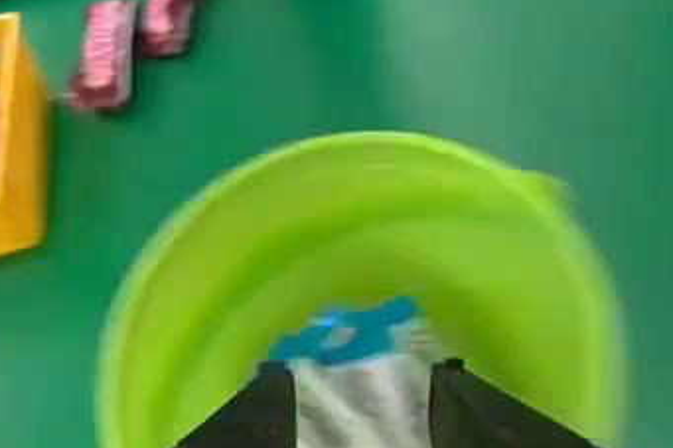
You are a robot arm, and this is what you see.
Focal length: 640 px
Question: If the gripper's shell got scuffed by the red-wrapped candy bar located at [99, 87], which side, right or left in the camera's view, would the scuff least likely be on?
1: right
2: left
Answer: 1

Question: If the red-wrapped candy bar were knocked straight sideways toward the closer of the photo's left and right edges, which edge would it head for, right or left?
1: left
2: right
Answer: 1

